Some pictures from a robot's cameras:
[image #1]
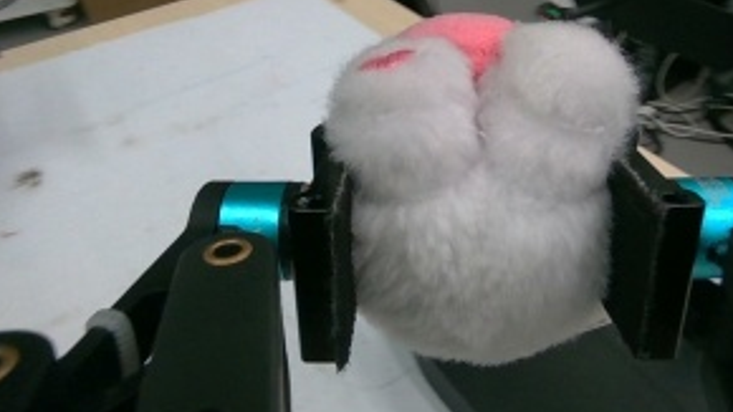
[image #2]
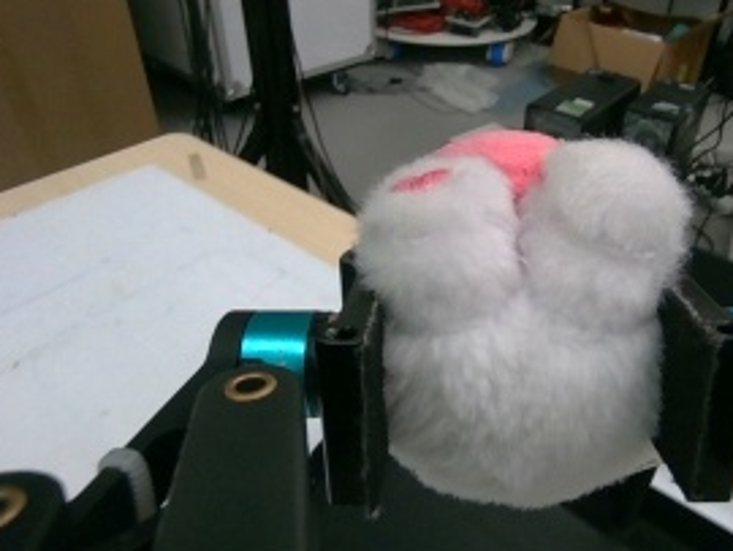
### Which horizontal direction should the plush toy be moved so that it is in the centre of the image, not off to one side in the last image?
Left.

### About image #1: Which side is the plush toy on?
Right.

